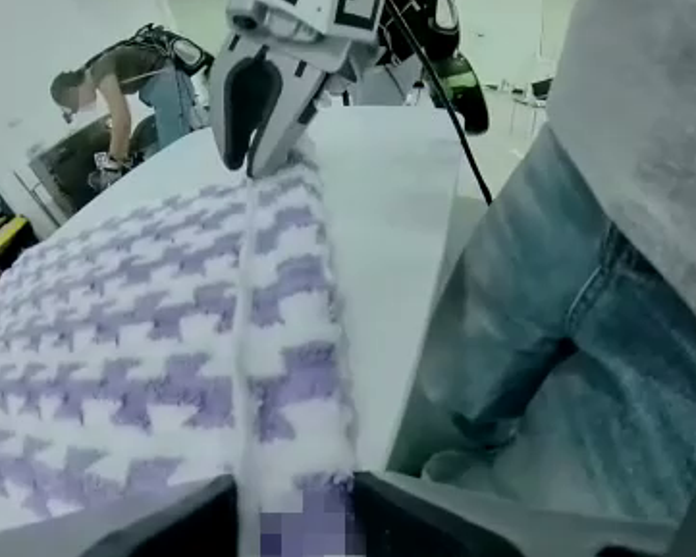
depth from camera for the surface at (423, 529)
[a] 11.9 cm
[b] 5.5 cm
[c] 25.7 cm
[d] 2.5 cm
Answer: [b] 5.5 cm
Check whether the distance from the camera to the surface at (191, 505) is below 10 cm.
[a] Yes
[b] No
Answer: [a] Yes
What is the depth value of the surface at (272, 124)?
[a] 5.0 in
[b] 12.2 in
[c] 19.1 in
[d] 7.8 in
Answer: [d] 7.8 in
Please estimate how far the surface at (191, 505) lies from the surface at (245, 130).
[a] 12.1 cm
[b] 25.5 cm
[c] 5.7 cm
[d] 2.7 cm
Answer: [b] 25.5 cm
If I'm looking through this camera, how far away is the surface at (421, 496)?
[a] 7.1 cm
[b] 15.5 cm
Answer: [a] 7.1 cm
